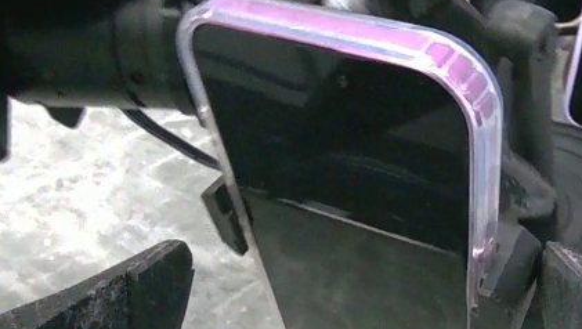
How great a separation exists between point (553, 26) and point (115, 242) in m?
0.26

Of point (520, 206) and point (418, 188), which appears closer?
point (418, 188)

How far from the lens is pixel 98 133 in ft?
1.31

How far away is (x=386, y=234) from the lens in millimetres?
150

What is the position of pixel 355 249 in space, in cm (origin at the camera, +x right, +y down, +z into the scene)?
(1.8, 2.3, 16.2)

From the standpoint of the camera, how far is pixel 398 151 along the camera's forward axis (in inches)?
5.24

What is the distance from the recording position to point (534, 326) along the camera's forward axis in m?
0.26

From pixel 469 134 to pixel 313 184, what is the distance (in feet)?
0.16

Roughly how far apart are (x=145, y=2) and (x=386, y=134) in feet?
0.38

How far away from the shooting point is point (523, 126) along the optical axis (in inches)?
7.54

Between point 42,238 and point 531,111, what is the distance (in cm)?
28.3

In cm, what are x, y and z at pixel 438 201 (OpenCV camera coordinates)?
(3.3, 0.8, 13.2)

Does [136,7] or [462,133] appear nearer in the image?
[462,133]

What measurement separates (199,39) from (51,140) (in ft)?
0.94

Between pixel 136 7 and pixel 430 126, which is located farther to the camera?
pixel 136 7

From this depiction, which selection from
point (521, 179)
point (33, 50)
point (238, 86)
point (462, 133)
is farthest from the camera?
point (33, 50)

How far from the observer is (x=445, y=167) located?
0.13 meters

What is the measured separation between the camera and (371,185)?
0.14m

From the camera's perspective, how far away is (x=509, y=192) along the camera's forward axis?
20.5 centimetres

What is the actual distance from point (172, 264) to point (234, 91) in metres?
0.04

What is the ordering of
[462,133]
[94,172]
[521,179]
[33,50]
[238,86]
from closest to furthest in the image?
1. [462,133]
2. [238,86]
3. [521,179]
4. [33,50]
5. [94,172]

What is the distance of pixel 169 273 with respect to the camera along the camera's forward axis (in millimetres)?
141

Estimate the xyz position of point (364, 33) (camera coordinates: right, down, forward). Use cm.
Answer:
(1.6, -2.7, 12.5)
